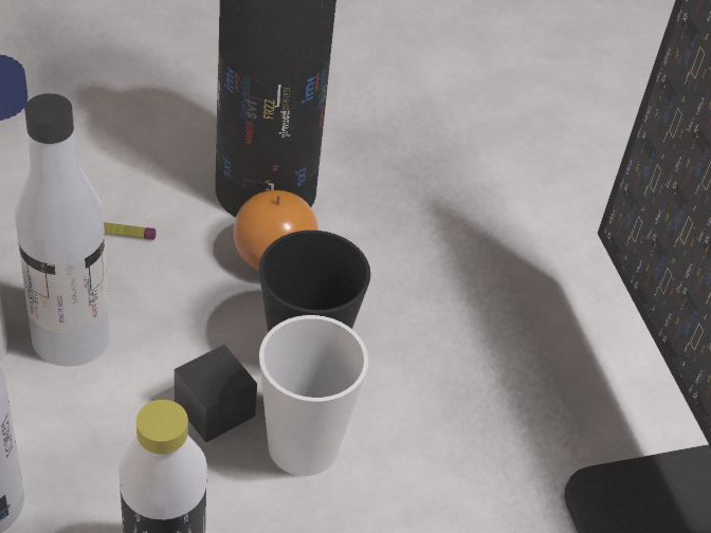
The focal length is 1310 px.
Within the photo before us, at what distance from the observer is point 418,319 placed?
3.460ft

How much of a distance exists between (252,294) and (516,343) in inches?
8.51

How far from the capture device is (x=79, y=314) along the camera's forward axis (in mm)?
950

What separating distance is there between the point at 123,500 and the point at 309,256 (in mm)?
267

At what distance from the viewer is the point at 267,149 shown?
104.4 cm

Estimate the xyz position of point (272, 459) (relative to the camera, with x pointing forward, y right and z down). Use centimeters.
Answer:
(95.1, -6.0, 14.0)

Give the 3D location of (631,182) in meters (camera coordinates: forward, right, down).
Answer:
(0.957, 0.202, -0.062)

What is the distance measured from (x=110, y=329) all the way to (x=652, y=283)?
0.411m

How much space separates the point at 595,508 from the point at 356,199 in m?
0.353

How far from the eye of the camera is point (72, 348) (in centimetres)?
97.5

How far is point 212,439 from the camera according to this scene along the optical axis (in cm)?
95.6

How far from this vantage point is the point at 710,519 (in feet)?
3.086

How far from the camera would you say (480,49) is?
130.1 cm

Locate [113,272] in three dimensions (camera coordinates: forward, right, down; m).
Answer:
(1.057, -0.196, 0.005)

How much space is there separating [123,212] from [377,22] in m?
0.362

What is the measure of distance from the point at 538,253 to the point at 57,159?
443 mm

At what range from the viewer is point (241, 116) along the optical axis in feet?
3.369

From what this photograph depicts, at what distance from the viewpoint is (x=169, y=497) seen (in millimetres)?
785
